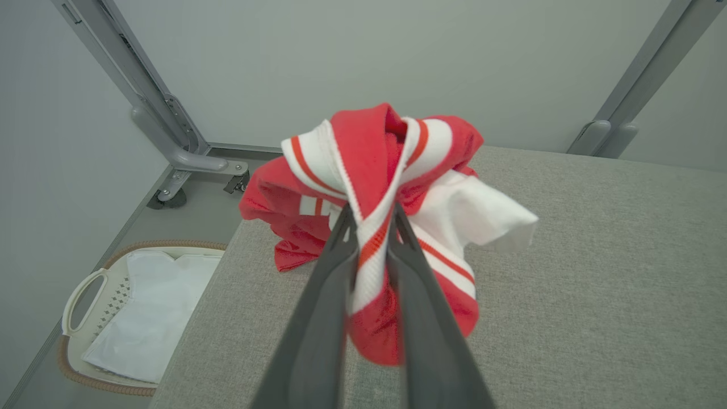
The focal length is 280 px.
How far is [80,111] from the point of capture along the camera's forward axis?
0.500 m

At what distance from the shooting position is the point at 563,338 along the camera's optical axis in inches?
7.73

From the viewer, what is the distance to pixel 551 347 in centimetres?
19.4

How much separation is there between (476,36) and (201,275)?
0.663 metres

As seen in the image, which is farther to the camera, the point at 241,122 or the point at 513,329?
the point at 241,122

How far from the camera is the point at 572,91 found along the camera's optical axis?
1.647 ft

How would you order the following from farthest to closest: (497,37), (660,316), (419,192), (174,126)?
(174,126)
(497,37)
(660,316)
(419,192)

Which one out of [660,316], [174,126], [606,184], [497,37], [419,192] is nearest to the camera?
[419,192]

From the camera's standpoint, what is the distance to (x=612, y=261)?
8.98 inches

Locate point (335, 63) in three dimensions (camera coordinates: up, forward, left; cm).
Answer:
(26.3, 54.7, 5.5)

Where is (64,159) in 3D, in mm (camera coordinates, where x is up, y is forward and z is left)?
(68, 484, 553)

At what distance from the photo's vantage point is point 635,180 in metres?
0.288

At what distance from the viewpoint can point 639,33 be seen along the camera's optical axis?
1.340ft

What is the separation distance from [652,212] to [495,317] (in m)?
0.203

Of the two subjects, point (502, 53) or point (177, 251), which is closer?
point (502, 53)

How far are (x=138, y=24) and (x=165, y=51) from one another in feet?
0.216

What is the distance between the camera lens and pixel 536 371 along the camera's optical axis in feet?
0.610

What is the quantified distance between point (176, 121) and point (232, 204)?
254 millimetres

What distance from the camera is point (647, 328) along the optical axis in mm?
195

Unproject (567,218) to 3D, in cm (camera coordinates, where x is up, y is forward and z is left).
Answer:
(-2.1, 25.8, -19.2)

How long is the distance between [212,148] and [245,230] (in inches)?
24.29

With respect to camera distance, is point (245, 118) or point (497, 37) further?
point (245, 118)

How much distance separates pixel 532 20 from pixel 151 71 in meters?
0.769
